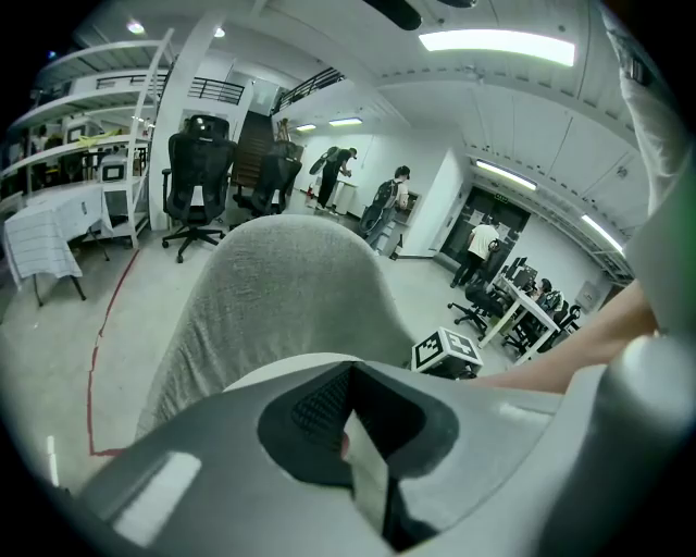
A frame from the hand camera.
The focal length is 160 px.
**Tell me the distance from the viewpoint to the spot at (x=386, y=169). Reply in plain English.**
The camera sees the spot at (x=386, y=169) at a depth of 305.2 cm.

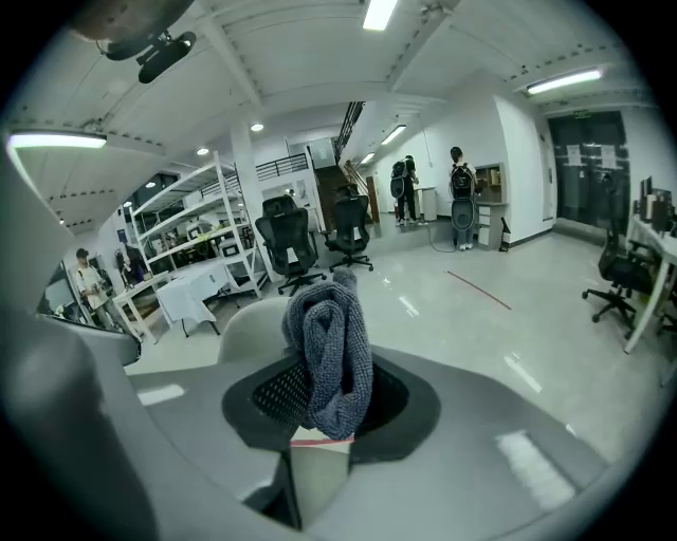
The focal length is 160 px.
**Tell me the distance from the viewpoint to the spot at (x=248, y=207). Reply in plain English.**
The camera sees the spot at (x=248, y=207) at a depth of 216.4 cm.

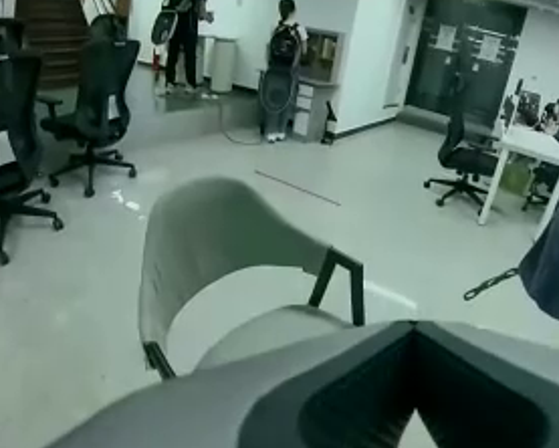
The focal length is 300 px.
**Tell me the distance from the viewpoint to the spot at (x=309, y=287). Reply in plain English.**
The camera sees the spot at (x=309, y=287) at a depth of 157.7 cm.

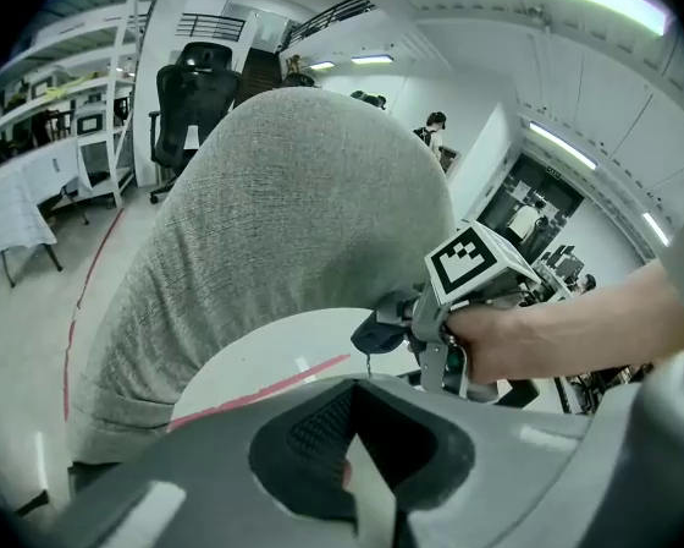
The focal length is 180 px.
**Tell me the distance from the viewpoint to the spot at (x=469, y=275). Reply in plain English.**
The camera sees the spot at (x=469, y=275) at a depth of 13.1 cm.

